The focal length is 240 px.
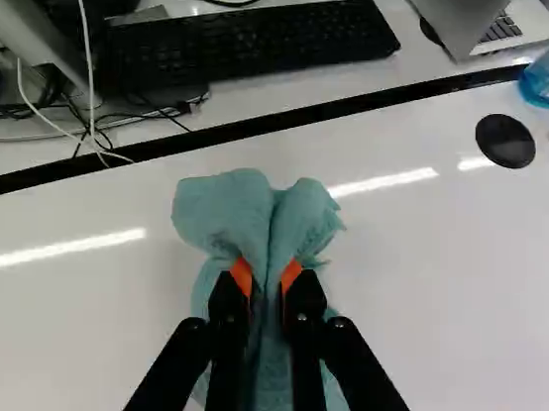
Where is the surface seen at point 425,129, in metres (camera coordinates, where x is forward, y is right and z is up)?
(0.359, 0.220, 0.110)

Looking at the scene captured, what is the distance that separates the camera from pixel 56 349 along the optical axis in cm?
24.7

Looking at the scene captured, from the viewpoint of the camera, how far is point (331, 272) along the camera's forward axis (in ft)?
0.945

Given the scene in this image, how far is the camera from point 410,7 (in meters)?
0.432

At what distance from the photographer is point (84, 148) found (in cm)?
32.9

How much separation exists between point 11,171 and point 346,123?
482mm

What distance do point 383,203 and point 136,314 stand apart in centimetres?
33.9

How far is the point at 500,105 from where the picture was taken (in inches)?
14.80

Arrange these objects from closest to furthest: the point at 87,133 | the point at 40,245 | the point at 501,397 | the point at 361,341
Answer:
the point at 361,341
the point at 501,397
the point at 40,245
the point at 87,133

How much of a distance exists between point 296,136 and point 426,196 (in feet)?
0.641

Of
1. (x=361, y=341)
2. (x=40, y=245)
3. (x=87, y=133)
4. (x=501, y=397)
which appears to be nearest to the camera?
(x=361, y=341)

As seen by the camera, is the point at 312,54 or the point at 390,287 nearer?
the point at 390,287

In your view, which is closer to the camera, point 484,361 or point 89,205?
point 484,361

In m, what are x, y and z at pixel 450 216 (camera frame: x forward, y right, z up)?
(0.316, 0.231, -0.015)

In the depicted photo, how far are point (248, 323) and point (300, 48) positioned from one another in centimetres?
37.7

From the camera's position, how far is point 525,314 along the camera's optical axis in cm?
27.7

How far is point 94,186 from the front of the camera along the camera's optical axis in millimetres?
318

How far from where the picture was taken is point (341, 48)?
362 mm

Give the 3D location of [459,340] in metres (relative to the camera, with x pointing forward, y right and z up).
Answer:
(0.266, 0.215, -0.157)

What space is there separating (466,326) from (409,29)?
45.8 centimetres

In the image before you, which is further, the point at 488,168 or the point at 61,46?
the point at 488,168

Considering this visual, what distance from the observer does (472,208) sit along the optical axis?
12.62 inches

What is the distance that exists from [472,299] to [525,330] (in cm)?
7.2
